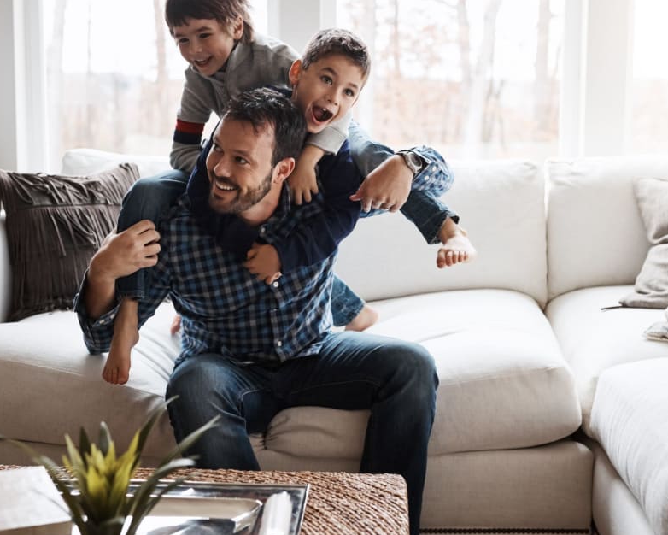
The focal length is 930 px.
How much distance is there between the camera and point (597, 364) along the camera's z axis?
2141mm

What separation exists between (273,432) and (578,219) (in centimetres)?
127

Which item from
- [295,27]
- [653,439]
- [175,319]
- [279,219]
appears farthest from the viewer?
[295,27]

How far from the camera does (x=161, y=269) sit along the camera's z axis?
1966 millimetres

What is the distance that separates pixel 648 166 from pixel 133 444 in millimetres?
2188

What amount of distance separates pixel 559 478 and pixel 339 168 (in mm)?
827

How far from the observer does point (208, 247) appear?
1967mm

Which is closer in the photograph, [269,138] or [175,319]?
[269,138]

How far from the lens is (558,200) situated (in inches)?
111

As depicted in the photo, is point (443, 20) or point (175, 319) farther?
point (443, 20)

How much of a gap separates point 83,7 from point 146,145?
22.3 inches

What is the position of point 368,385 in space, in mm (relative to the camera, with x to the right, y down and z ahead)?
(73, 251, 1971)

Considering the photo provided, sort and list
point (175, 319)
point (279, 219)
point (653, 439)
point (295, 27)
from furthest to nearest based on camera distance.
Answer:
point (295, 27) → point (175, 319) → point (279, 219) → point (653, 439)

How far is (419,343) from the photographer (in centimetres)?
217

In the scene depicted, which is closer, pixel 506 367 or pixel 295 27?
pixel 506 367

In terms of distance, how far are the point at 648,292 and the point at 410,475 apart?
0.97 metres

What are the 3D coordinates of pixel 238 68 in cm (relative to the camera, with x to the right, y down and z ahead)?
(-21, -43, 200)

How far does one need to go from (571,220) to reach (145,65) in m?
1.69

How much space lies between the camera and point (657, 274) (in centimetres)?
251

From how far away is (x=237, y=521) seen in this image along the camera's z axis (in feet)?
4.47

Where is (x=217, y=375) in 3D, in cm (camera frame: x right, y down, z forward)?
(-24, 22, 191)

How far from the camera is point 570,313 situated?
101 inches

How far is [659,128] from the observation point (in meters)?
3.36
